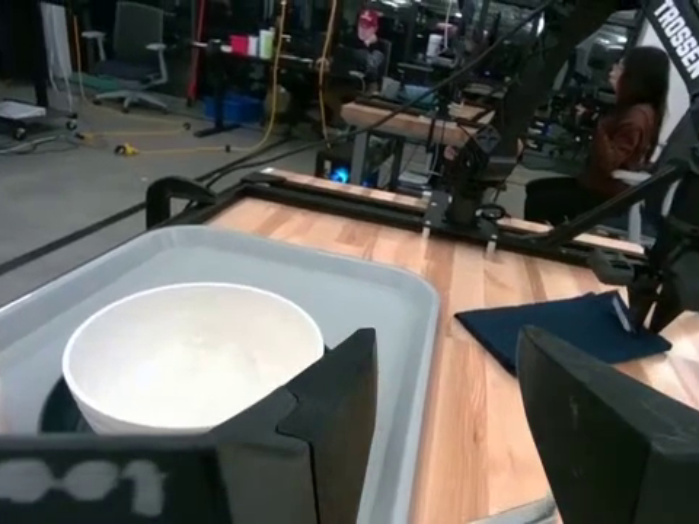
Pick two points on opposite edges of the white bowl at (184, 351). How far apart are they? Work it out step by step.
Physical size: about 15.1 cm
Edge pixels: (78, 407), (291, 301)
Size in pixels = sqrt((291 - 78)^2 + (407 - 301)^2) = 238 px
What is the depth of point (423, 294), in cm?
55.6
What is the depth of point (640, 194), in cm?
69.5
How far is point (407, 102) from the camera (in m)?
2.313
